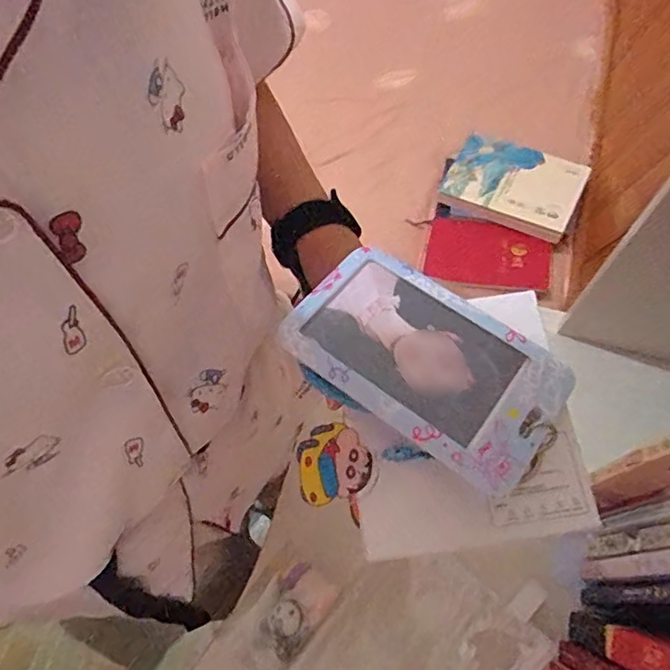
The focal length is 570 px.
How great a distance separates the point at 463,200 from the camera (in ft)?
3.507

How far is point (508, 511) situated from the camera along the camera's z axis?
0.219 meters

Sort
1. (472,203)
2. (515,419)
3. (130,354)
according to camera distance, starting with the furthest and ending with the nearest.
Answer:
(472,203) > (130,354) > (515,419)

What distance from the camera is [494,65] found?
1785 millimetres

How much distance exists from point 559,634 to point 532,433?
45.8cm

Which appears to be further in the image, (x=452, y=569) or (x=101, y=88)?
(x=452, y=569)

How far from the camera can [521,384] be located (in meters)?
0.227

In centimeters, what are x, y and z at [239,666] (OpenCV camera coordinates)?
(-9.7, 33.7, 57.7)

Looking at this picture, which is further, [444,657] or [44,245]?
[444,657]

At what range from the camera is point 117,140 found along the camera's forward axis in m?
0.205

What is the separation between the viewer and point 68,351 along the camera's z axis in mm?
221

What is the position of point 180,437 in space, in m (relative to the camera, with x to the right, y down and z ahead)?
(-0.083, 0.055, 0.307)

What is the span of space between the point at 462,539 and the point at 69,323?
0.171 metres

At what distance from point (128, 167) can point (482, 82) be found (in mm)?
1827

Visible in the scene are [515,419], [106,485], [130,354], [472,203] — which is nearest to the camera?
[515,419]

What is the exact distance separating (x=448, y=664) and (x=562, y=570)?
0.149m

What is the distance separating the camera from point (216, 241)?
27.0 cm

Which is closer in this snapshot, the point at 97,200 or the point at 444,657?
the point at 97,200

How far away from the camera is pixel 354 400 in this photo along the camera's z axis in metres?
0.220

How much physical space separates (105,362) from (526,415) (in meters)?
0.175

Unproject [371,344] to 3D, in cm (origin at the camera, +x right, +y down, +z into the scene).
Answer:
(1.5, 0.4, 23.3)

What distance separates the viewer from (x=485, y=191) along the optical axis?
105.7cm

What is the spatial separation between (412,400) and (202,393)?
13.9cm
